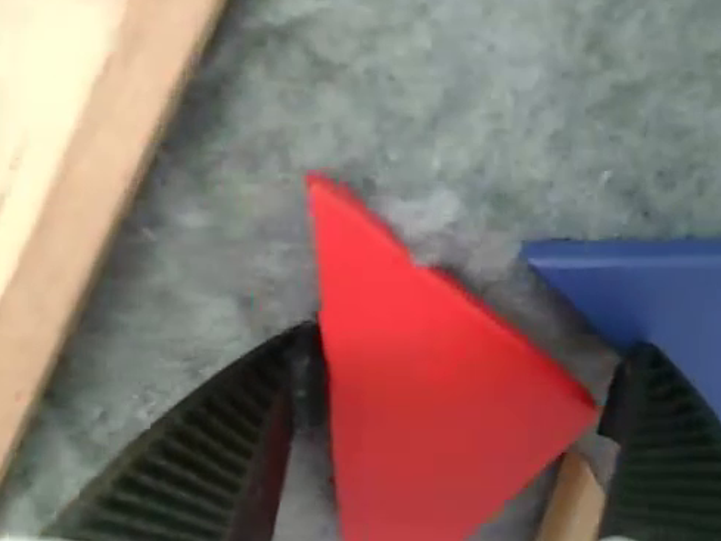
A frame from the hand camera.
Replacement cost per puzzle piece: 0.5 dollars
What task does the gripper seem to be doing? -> Picking up a puzzle piece
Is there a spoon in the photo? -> No, there is no spoon in the photo.
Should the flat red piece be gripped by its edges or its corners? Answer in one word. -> Edges
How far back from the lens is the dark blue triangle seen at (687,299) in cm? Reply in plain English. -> Approximately 12 cm.
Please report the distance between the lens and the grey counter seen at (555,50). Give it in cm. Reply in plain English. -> The camera is 11 cm from the grey counter seen at (555,50).
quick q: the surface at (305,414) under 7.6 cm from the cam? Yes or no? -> no
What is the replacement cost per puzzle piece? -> 0.5 dollars
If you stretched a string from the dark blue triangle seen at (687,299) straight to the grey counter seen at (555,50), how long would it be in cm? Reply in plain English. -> ~5 cm
